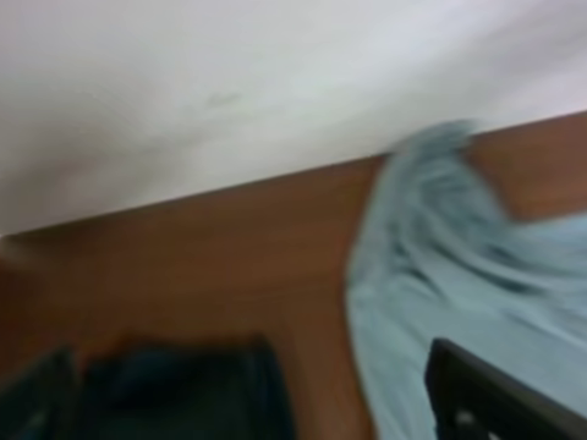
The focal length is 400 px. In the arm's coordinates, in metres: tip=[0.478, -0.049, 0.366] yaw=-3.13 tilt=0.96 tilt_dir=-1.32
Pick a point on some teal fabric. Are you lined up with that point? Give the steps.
Teal fabric: at (526, 291)
Spot straight below the gripper: (368, 407)
Offset right in the image ≈ 0.172 m
Offset up in the image ≈ 0.106 m
Image right, in the arm's axes = (cos(yaw), sin(yaw)) = (cos(-3.13), sin(-3.13)) = (-1.000, -0.012)
Image up, in the arm's axes = (-sin(yaw), cos(yaw)) = (0.012, -1.000)
Move = offset right * image right + offset up * image up = 0.172 * (-1.000, -0.012) + 0.106 * (0.012, -1.000) = (-0.171, -0.108) m
New position = tip + move = (0.478, -0.049) + (-0.171, -0.108) = (0.307, -0.157) m
Length of the move = sqrt((-0.171)^2 + (-0.108)^2) = 0.202 m
Lined up (within 0.02 m)? 0.202 >= 0.02, so no
